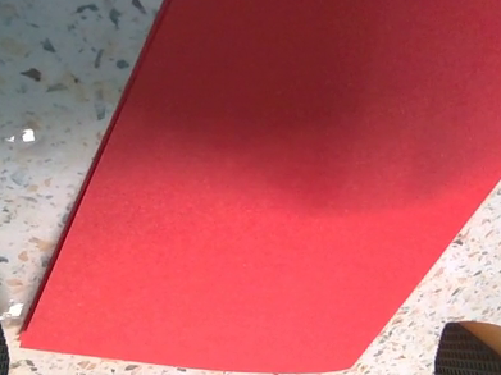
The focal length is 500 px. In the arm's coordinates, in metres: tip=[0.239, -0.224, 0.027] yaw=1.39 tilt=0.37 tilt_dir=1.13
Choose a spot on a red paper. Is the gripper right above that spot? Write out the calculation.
Red paper: at (377, 22)
Going straight down, the gripper lands at: (192, 275)
Gap right in the picture ≈ 0.035 m
Gap up in the picture ≈ 0.052 m
Picture right, in the arm's axes = (cos(yaw), sin(yaw)) = (cos(1.39), sin(1.39)) = (0.180, 0.984)
Picture up, in the arm's axes = (-sin(yaw), cos(yaw)) = (-0.984, 0.180)
Move = gap right × picture right + gap up × picture up = 0.035 × (0.180, 0.984) + 0.052 × (-0.984, 0.180) = (-0.045, 0.044) m
Goal = tip + move = (0.239, -0.224) + (-0.045, 0.044) = (0.194, -0.180) m
Length of the move = √((-0.045)² + 0.044²) = 0.063 m
Lined up (within 0.02 m)? 0.063 ≥ 0.02, so no
